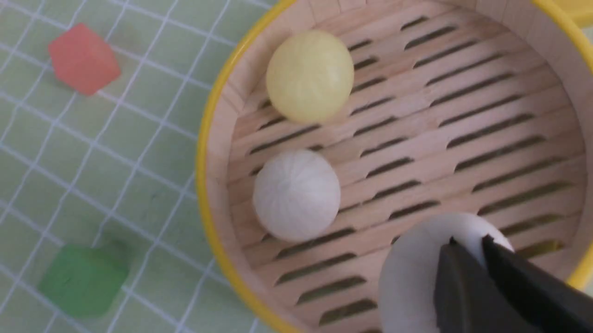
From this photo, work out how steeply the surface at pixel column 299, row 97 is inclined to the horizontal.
36°.
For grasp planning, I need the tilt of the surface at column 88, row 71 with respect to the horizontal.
82°.
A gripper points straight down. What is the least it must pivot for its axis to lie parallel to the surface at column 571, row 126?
85°.
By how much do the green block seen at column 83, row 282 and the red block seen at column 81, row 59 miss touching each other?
14.5 cm.
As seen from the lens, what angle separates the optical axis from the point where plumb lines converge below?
22°.
